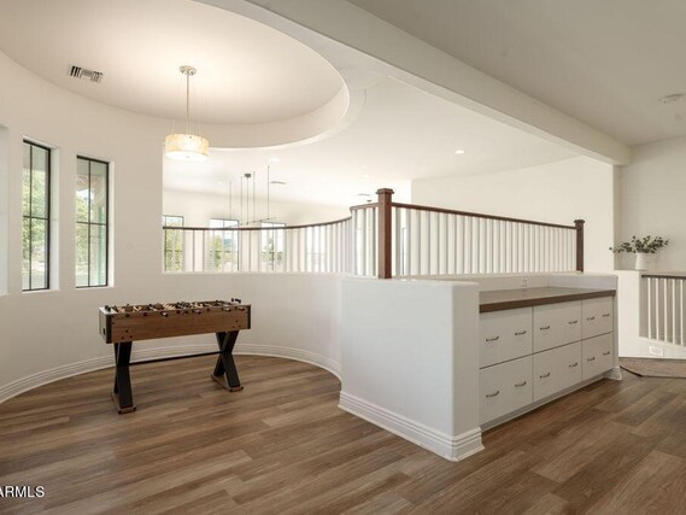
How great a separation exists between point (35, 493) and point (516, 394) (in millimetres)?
2996

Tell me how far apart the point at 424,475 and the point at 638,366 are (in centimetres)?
361

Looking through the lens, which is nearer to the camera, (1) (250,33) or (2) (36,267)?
(1) (250,33)

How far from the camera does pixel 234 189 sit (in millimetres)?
9681

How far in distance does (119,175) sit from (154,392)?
8.37 feet

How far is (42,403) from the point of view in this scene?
325cm

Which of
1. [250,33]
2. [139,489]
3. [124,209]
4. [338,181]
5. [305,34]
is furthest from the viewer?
[338,181]

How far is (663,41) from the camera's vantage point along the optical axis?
121 inches

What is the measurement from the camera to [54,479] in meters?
2.11

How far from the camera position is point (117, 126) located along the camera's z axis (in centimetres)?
451

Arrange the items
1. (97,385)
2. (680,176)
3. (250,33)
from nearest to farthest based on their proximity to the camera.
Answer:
(250,33), (97,385), (680,176)

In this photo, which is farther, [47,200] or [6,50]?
[47,200]

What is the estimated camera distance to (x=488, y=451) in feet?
7.99

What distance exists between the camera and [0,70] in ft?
10.8

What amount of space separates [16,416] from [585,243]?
7.35 metres

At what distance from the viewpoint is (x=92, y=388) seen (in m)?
3.64

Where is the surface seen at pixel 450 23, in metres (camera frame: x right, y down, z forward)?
(0.77, -1.69, 2.80)

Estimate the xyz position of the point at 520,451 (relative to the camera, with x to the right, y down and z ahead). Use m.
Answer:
(1.10, 1.21, 2.43)

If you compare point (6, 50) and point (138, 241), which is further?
point (138, 241)

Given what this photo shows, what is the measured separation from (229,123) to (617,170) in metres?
5.90

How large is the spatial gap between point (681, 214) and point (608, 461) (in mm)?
4846

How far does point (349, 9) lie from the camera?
8.38 feet

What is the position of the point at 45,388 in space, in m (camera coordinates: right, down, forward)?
(-2.81, 1.24, 3.63)
